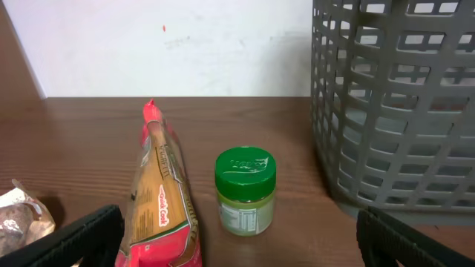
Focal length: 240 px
**Give me the side offset to the packet at pixel (160,241), measured from the fingertips.
A) right 7.3 cm B) left 7.3 cm**
B)

**how far from the green lid at pixel (245,170) are the gripper tips right now
A) 15.3 cm B) 66.4 cm C) 31.8 cm D) 7.3 cm**
A)

**Advance the TCP 7 cm along its approach direction: would it remain short of the packet at pixel (160,241)?
A) Yes B) No**
A)

**In the gripper frame, how far must I translate up or down so I'm aligned with the packet at pixel (160,241)?
A) down 11.9 cm B) up 11.9 cm**
A)

